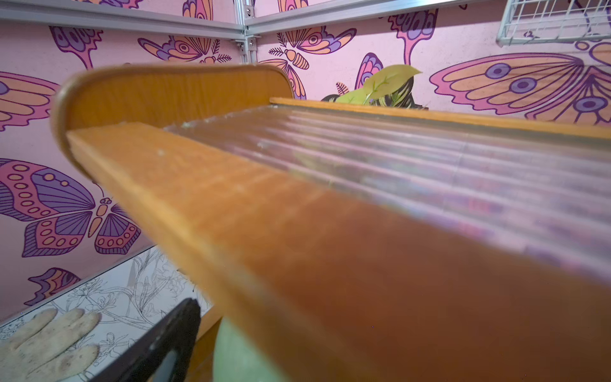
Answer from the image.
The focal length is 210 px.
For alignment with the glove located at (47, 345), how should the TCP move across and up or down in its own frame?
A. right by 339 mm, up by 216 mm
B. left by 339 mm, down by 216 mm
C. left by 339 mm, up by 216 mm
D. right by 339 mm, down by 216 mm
B.
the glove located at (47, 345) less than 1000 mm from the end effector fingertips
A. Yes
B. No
A.
